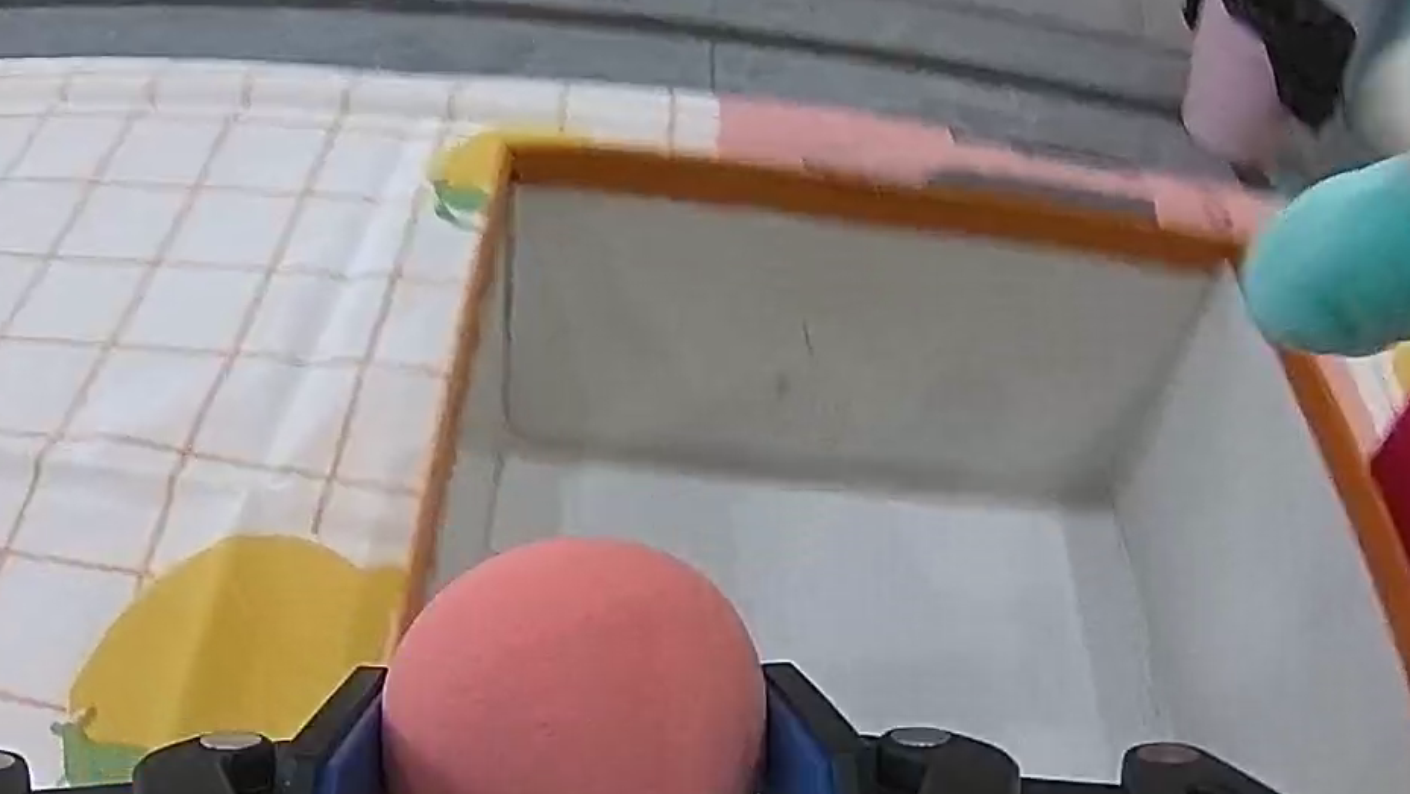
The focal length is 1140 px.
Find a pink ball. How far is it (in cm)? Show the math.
Position in the image: (577, 706)
Endpoints: (383, 730), (762, 730)
Size in the image = 762 − 383 = 379 px
Real size ≈ 4.4 cm
Depth = focal length × real size / size in the image = 1140 × 4.4 / 379 = 13.2 cm
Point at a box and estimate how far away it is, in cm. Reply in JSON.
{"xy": [999, 466], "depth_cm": 34.4}
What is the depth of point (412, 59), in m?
1.321
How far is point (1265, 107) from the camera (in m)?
1.226
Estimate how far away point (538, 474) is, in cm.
34.7
